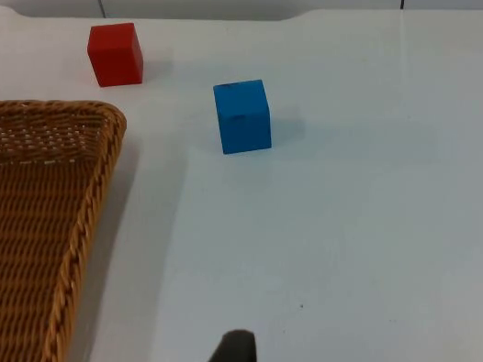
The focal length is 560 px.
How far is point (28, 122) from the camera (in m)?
0.52
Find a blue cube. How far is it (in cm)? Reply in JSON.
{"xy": [241, 102], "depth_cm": 53.2}
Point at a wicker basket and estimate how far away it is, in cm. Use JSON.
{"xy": [53, 151], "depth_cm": 54.0}
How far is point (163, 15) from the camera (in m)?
0.77
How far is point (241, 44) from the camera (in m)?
0.69
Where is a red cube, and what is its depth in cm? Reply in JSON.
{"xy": [114, 51], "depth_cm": 61.1}
